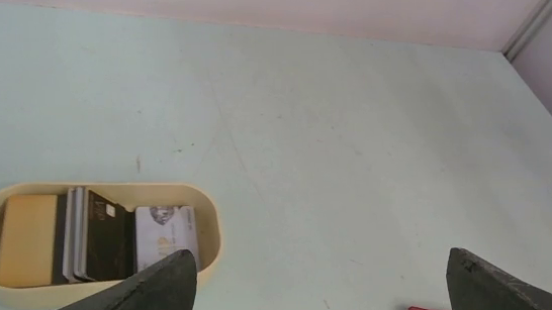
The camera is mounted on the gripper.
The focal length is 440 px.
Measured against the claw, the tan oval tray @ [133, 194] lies left.
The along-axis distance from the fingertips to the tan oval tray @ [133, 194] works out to 0.192 metres.
